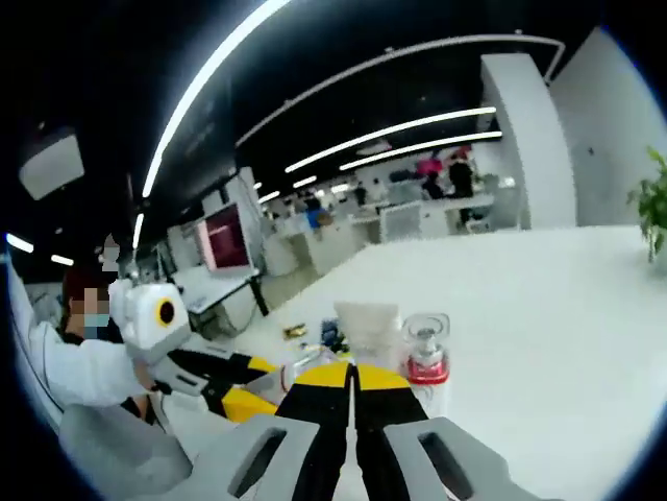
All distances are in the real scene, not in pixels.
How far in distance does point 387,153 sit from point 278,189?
2432 mm

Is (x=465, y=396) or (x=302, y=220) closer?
(x=465, y=396)

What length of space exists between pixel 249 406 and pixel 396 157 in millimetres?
4300

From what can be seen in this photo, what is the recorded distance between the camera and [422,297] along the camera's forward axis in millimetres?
526

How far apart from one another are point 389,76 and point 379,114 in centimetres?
92.3

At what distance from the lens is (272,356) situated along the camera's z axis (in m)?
0.432

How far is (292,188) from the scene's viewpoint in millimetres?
4477

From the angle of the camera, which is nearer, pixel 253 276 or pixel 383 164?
pixel 253 276

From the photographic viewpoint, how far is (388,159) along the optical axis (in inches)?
150.68

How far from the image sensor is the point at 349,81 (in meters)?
2.410

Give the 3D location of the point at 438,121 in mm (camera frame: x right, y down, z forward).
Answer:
(1670, -2585, 3259)

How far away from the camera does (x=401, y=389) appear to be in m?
0.079

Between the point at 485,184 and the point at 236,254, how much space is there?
3726 mm

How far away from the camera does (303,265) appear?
3998mm

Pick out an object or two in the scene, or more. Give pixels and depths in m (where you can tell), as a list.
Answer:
- clear-capped bottle [427,362]
- tube [366,317]: 0.176 m

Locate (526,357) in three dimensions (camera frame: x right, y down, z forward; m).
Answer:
(0.277, 0.150, 0.234)

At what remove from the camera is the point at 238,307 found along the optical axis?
1703 millimetres

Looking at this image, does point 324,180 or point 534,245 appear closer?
point 534,245
